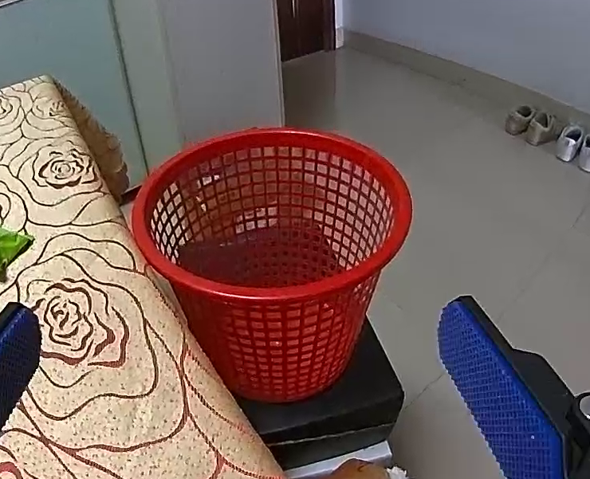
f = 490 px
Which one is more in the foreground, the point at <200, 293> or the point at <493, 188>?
point at <200, 293>

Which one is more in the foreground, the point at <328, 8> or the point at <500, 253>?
point at <500, 253>

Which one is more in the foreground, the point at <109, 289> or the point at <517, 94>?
point at <109, 289>

